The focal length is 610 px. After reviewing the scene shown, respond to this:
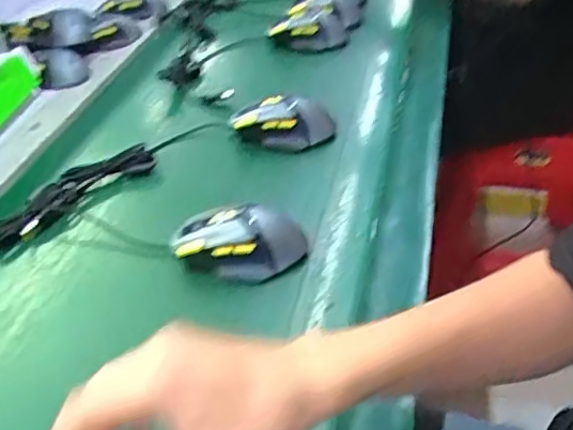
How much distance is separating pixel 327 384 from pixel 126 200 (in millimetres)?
376

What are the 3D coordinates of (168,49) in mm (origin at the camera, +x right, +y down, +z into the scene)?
(-176, -246, 906)

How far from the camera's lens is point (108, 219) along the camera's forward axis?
59.6 cm

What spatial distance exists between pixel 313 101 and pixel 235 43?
0.265 meters

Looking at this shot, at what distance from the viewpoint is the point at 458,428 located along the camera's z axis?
52.0 centimetres

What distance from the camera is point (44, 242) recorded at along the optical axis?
58.0cm

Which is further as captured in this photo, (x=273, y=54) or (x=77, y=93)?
(x=273, y=54)

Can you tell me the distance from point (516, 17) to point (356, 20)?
283 millimetres

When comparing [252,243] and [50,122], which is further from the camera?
[50,122]

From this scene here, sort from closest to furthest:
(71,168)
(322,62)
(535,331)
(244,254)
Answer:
(535,331) < (244,254) < (71,168) < (322,62)

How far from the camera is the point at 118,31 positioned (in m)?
0.936

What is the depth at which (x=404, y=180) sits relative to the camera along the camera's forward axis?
0.617 metres

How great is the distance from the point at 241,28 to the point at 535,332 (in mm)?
732

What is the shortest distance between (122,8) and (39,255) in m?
0.583

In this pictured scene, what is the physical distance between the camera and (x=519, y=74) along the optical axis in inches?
43.47

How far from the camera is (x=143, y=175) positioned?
0.659m

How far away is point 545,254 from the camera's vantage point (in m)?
0.417

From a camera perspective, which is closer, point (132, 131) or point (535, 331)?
point (535, 331)

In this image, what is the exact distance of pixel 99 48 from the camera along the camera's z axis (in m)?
0.906

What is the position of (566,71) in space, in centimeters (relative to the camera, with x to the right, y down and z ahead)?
(52.1, -26.8, 113.1)

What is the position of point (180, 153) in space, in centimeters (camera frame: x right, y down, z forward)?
(-12.1, -7.0, 69.2)

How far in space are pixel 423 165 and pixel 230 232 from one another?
8.85 inches

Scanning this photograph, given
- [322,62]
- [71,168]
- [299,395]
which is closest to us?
[299,395]
